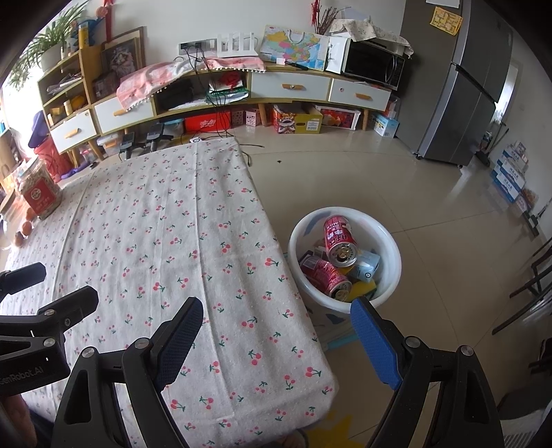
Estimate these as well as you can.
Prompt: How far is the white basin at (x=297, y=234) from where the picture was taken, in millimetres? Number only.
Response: 329

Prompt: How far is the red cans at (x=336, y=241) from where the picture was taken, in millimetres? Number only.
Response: 309

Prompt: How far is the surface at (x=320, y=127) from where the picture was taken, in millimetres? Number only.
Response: 1154

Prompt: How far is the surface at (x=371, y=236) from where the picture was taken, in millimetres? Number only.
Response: 366

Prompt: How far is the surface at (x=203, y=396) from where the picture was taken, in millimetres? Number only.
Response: 172

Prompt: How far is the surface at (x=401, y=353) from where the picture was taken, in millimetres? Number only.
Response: 62

